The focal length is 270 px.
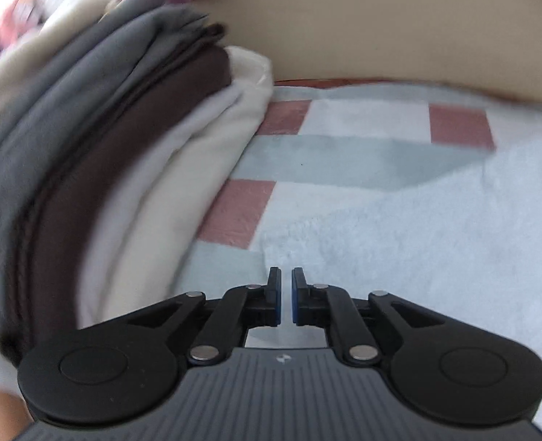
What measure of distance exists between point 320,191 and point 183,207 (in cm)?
11.8

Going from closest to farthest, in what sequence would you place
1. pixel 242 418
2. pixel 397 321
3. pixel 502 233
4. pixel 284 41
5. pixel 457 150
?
1. pixel 242 418
2. pixel 397 321
3. pixel 502 233
4. pixel 457 150
5. pixel 284 41

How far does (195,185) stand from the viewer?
0.742ft

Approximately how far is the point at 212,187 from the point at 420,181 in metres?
0.18

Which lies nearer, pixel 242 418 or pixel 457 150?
pixel 242 418

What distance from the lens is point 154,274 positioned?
201 mm

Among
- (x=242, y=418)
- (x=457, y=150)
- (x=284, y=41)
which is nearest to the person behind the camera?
(x=242, y=418)

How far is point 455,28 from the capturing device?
167mm

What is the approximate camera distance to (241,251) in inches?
8.77

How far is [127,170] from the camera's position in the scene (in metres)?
0.18

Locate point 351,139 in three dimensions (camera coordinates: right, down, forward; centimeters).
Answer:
(8.0, -8.1, 25.5)

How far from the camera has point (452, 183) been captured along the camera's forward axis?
19.5cm

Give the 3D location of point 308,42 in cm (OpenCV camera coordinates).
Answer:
(4.3, -21.3, 27.2)

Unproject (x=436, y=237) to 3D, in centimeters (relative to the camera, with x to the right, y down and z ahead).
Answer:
(12.4, 1.3, 17.7)

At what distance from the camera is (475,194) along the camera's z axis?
182 millimetres

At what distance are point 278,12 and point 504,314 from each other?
0.37 meters

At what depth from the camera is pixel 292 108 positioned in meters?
0.30

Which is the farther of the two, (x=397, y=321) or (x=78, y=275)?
(x=78, y=275)

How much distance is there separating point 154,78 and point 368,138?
0.676 ft

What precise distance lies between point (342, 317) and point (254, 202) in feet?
0.58

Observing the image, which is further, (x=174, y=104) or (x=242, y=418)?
(x=174, y=104)

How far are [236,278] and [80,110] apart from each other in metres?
0.18

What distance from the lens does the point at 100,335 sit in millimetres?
64
